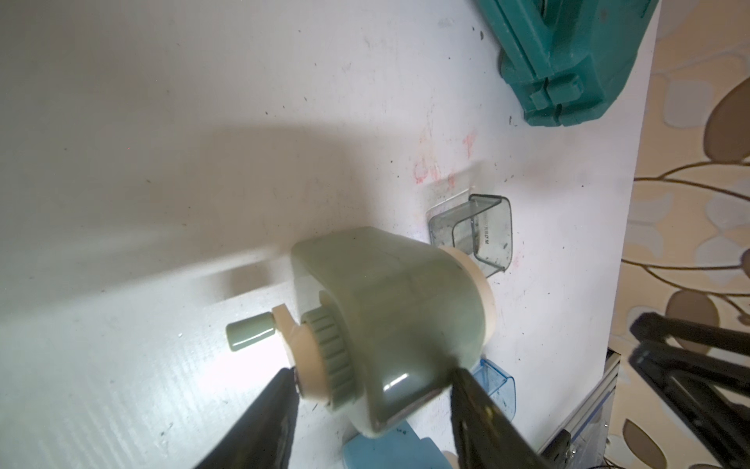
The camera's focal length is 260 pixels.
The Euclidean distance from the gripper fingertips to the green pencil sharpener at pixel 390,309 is 0.029 m.
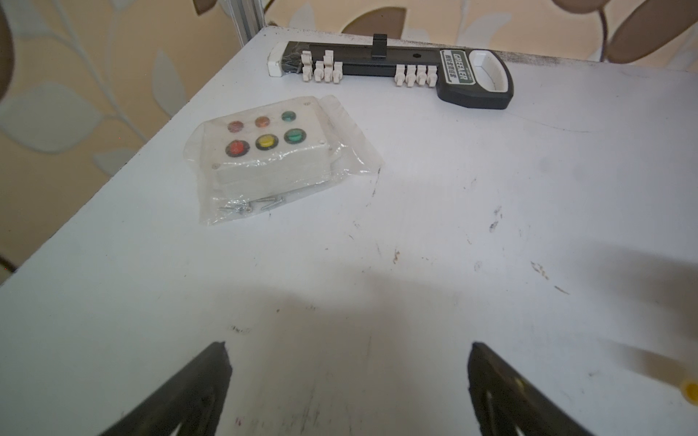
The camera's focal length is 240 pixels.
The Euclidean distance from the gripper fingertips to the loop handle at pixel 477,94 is 0.264 m.
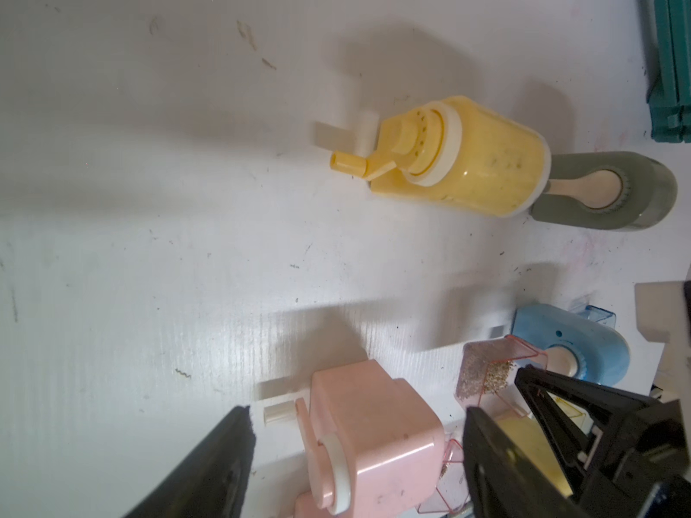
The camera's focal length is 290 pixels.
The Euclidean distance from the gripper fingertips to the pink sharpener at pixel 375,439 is 0.073 m.
